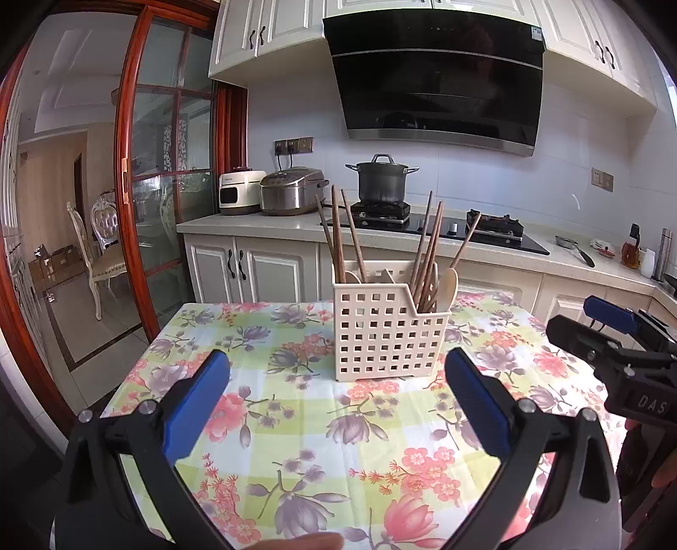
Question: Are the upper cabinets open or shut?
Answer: Shut

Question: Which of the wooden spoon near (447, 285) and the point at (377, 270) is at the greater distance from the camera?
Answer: My answer is the point at (377, 270).

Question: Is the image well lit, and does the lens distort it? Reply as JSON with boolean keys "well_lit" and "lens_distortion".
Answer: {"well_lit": true, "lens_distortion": true}

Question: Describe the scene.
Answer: A kitchen is seen through a wide-angle lens, with a table in front covered by a floral cloth and holding a pale basket of chopsticks and other utensils. Behind it are white cabinets, a counter with cooking appliances, a dark pot on the stove and a black range hood. Black gripper jaws with blue pads show at the bottom, and a glass-paned door on the left leads to a room with chairs.

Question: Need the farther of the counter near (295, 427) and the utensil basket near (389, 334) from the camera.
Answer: Farther: the utensil basket

